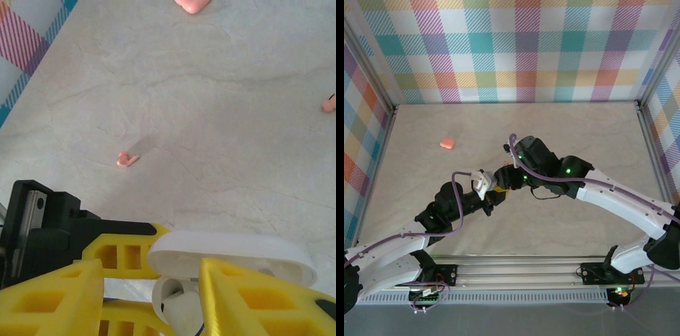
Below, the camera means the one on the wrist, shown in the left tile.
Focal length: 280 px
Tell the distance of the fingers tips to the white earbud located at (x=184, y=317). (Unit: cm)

2.8 cm.

